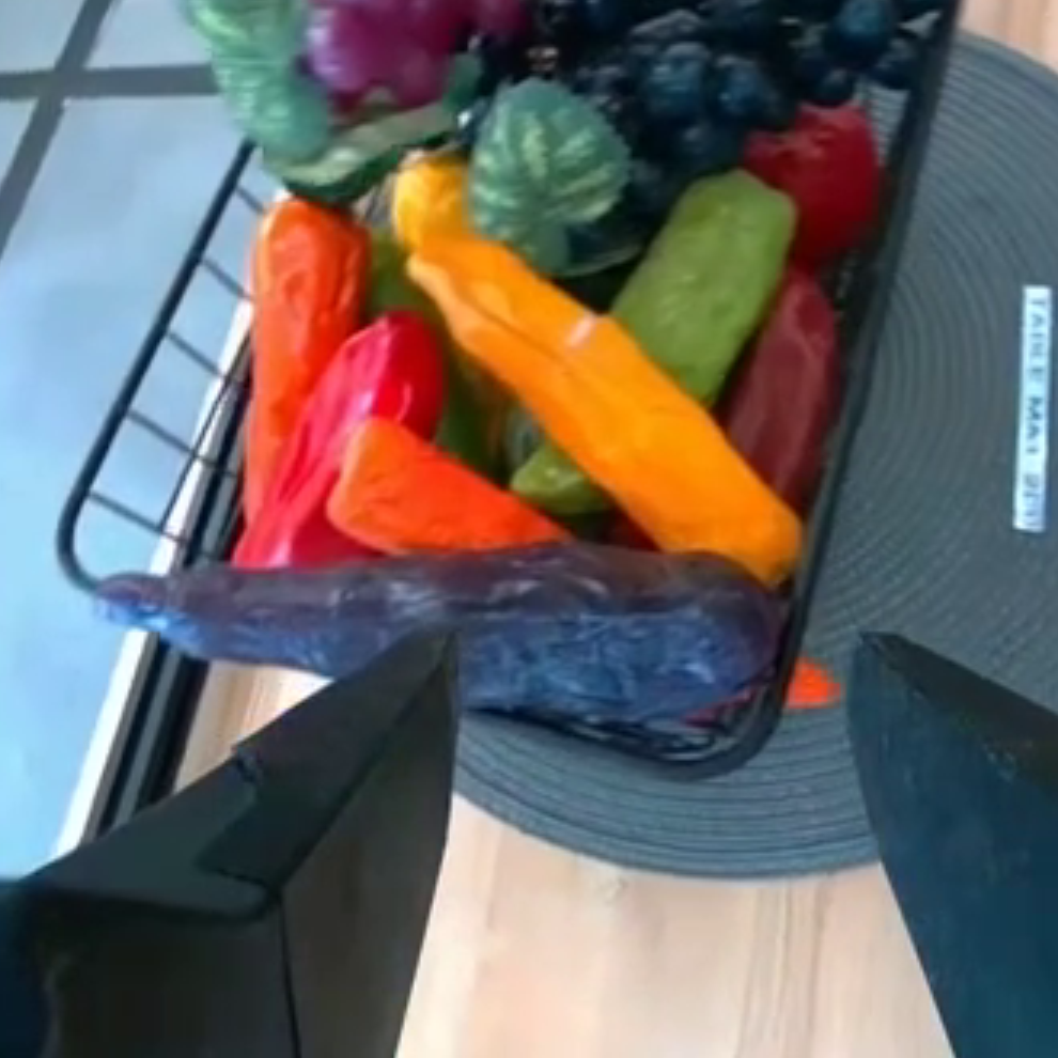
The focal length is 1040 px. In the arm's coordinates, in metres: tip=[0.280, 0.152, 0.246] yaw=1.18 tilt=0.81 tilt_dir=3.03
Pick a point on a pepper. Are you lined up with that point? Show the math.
Pepper: pixel (629, 428)
Going straight down, the gripper lands at: (838, 868)
Error right in the image ≈ -0.032 m
Error up in the image ≈ 0.095 m
Image right, in the arm's axes = (cos(yaw), sin(yaw)) = (cos(1.18), sin(1.18)) = (0.381, 0.925)
Image up, in the arm's axes = (-sin(yaw), cos(yaw)) = (-0.925, 0.381)
Move = error right × image right + error up × image up = -0.032 × (0.381, 0.925) + 0.095 × (-0.925, 0.381) = (-0.100, 0.007) m
New position = tip + move = (0.280, 0.152) + (-0.100, 0.007) = (0.180, 0.159) m
Distance to move = √((-0.100)² + 0.007²) = 0.100 m
Lined up (within 0.02 m)? 0.100 ≥ 0.02, so no
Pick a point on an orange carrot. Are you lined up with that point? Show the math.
Orange carrot: pixel (411, 501)
Going straight down, the gripper lands at: (838, 868)
Error right in the image ≈ -0.088 m
Error up in the image ≈ 0.080 m
Image right, in the arm's axes = (cos(yaw), sin(yaw)) = (cos(1.18), sin(1.18)) = (0.381, 0.925)
Image up, in the arm's axes = (-sin(yaw), cos(yaw)) = (-0.925, 0.381)
Move = error right × image right + error up × image up = -0.088 × (0.381, 0.925) + 0.080 × (-0.925, 0.381) = (-0.108, -0.051) m
New position = tip + move = (0.280, 0.152) + (-0.108, -0.051) = (0.172, 0.101) m
Distance to move = √((-0.108)² + (-0.051)²) = 0.119 m
Lined up (within 0.02 m)? 0.119 ≥ 0.02, so no
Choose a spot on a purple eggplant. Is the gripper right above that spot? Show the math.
Purple eggplant: pixel (623, 636)
Going straight down, the gripper lands at: (838, 868)
Error right in the image ≈ -0.032 m
Error up in the image ≈ 0.039 m
Image right, in the arm's axes = (cos(yaw), sin(yaw)) = (cos(1.18), sin(1.18)) = (0.381, 0.925)
Image up, in the arm's axes = (-sin(yaw), cos(yaw)) = (-0.925, 0.381)
Move = error right × image right + error up × image up = -0.032 × (0.381, 0.925) + 0.039 × (-0.925, 0.381) = (-0.048, -0.015) m
New position = tip + move = (0.280, 0.152) + (-0.048, -0.015) = (0.232, 0.137) m
Distance to move = √((-0.048)² + (-0.015)²) = 0.050 m
Lined up (within 0.02 m)? 0.050 ≥ 0.02, so no
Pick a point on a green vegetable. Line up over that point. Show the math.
Green vegetable: pixel (546, 184)
Going straight down, the gripper lands at: (838, 868)
Error right in the image ≈ -0.048 m
Error up in the image ≈ 0.162 m
Image right, in the arm's axes = (cos(yaw), sin(yaw)) = (cos(1.18), sin(1.18)) = (0.381, 0.925)
Image up, in the arm's axes = (-sin(yaw), cos(yaw)) = (-0.925, 0.381)
Move = error right × image right + error up × image up = -0.048 × (0.381, 0.925) + 0.162 × (-0.925, 0.381) = (-0.168, 0.017) m
New position = tip + move = (0.280, 0.152) + (-0.168, 0.017) = (0.112, 0.169) m
Distance to move = √((-0.168)² + 0.017²) = 0.169 m
Lined up before the move (within 0.02 m)? 0.169 ≥ 0.02, so no
